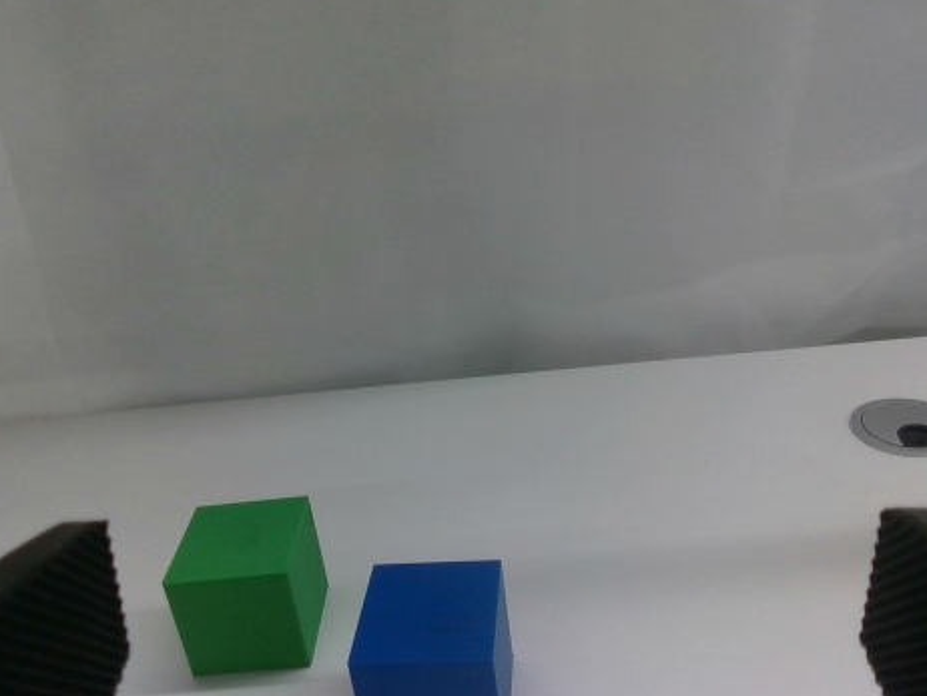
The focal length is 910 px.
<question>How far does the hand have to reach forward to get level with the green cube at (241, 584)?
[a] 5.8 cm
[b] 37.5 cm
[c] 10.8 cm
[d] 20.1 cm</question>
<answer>[d]</answer>
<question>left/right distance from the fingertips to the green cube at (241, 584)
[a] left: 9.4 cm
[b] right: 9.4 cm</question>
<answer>[a]</answer>
